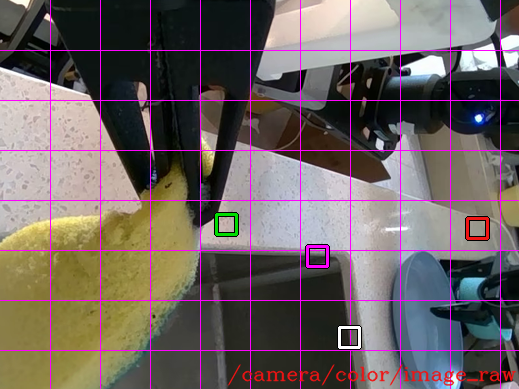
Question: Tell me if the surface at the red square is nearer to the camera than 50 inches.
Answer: yes

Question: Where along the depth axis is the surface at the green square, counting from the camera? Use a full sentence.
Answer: From the lens, the surface at the green square is about 14.0 inches away.

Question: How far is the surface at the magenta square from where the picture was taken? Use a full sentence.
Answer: The distance from the camera to the surface at the magenta square is 19.7 inches.

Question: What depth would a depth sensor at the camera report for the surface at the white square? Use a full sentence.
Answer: The depth at the surface at the white square is 20.1 inches.

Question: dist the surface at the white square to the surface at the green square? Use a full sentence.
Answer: Going straight from the surface at the white square to the surface at the green square covers 9.9 inches.

